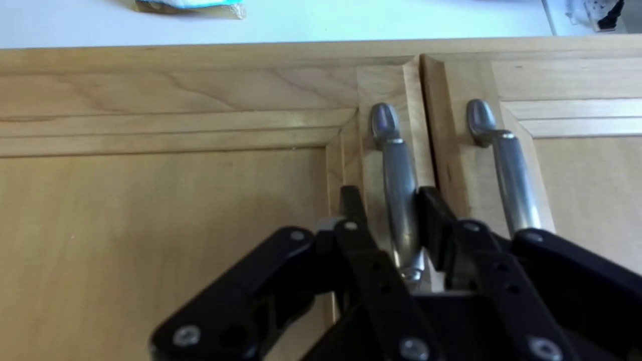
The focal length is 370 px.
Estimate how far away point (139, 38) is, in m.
0.629
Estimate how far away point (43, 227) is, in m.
0.193
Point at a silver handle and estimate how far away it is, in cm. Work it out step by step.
Pixel: (399, 183)
Edge pixels: (384, 194), (416, 188)
Apparent size = sqrt((416 - 384)**2 + (194 - 188)**2) = 33 px
Physical size ~ 1.4 cm
Distance = focal length * physical size / apparent size = 370 * 1.4 / 33 = 15.7 cm
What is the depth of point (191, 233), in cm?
19.3
